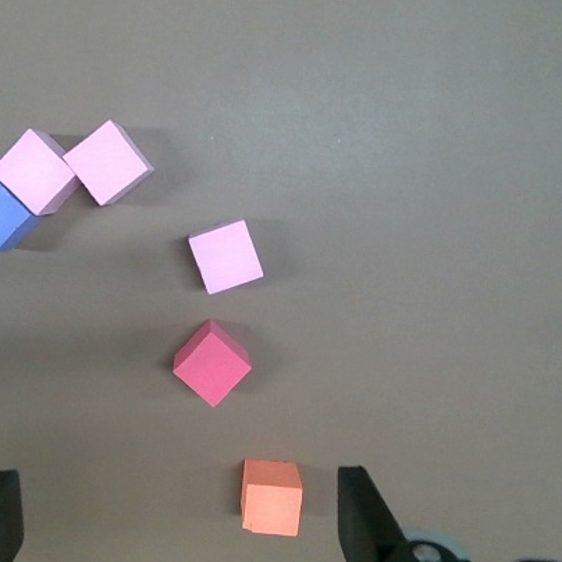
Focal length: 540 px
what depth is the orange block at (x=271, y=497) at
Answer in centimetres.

59.0 centimetres

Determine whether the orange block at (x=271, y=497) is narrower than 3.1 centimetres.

No

